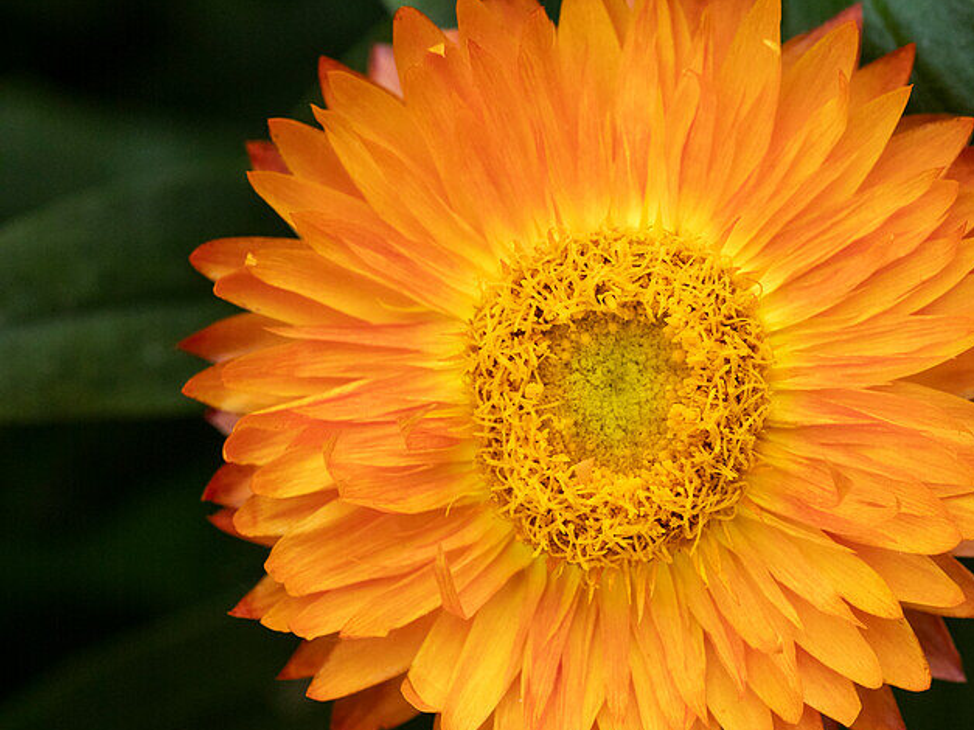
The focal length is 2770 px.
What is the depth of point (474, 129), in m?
0.162
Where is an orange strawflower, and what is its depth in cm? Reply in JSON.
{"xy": [625, 392], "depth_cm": 17.3}
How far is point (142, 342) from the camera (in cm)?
18.6
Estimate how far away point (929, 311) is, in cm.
16.2
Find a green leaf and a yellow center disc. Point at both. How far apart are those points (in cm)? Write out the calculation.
Green leaf: pixel (934, 17), depth ≈ 17.0 cm
Yellow center disc: pixel (615, 393), depth ≈ 17.3 cm
Difference across the image ≈ 3.0 cm
Depth difference = 17.3 - 17.0 = 0.3 cm
Distance = √(difference across the image² + depth difference²) = √(3.0² + 0.3²) = 3.0 cm
